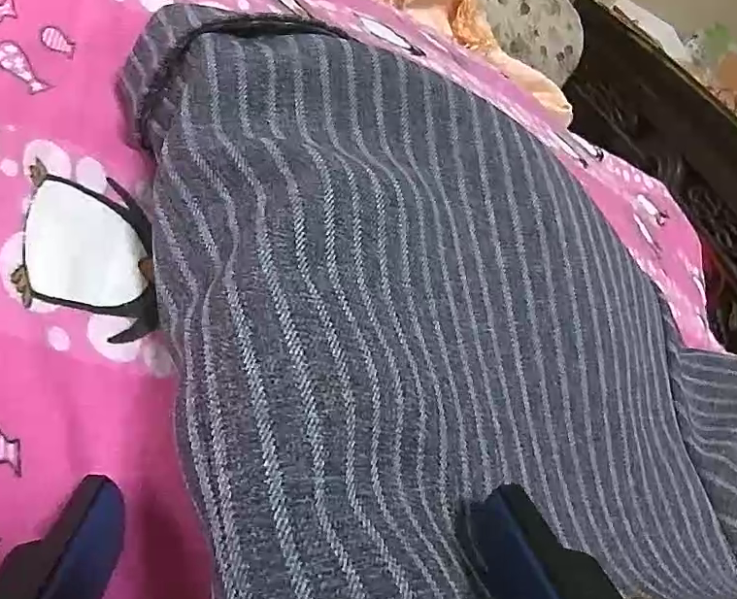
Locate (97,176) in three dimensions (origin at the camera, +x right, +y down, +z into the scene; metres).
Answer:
(-0.075, -0.036, 0.153)

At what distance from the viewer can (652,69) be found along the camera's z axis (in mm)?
1121

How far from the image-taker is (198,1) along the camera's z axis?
0.204 m

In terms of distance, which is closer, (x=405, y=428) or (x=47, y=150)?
(x=405, y=428)

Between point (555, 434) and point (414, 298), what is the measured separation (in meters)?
0.051

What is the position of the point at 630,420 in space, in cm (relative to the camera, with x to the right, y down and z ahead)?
(7.9, 3.4, 16.4)

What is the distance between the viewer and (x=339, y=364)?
106mm

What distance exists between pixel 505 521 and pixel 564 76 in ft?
3.809

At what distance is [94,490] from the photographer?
9.1 centimetres

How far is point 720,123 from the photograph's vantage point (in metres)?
0.978

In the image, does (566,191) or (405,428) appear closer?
(405,428)

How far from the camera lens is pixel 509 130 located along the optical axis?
0.178 meters

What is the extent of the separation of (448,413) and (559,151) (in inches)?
15.42

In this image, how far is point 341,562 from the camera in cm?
8.5

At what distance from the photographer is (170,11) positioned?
0.167 meters

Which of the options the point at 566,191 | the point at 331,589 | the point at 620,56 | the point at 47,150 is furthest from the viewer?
the point at 620,56

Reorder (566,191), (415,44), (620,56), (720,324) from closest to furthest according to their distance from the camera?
1. (566,191)
2. (415,44)
3. (720,324)
4. (620,56)

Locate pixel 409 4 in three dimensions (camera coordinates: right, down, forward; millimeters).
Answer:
(57, -361, 669)

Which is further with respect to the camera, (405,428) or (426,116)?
(426,116)

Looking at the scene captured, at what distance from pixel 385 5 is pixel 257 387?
47.1cm

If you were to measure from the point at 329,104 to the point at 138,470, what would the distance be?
0.333 ft

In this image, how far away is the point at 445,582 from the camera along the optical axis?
89 mm
